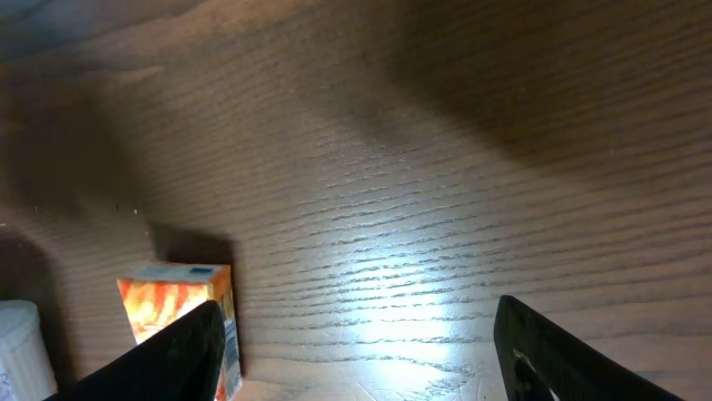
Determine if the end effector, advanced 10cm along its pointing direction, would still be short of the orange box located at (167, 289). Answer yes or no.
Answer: No.
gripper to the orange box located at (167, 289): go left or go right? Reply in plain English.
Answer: With the gripper as reference, the orange box located at (167, 289) sits to the left.
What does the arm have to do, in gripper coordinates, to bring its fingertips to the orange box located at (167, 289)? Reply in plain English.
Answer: Measured from the fingertips in the tool frame, the orange box located at (167, 289) lies 8.8cm to the left, 3.8cm down and 6.4cm forward.
